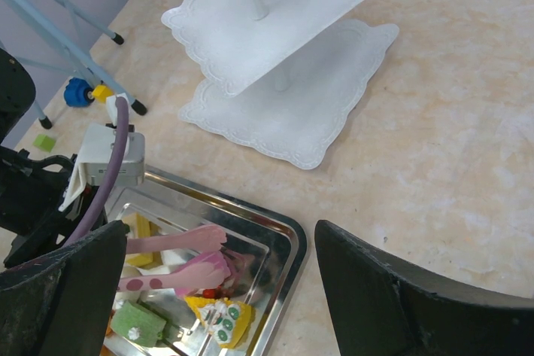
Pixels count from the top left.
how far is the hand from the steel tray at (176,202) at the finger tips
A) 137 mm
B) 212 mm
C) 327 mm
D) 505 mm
C
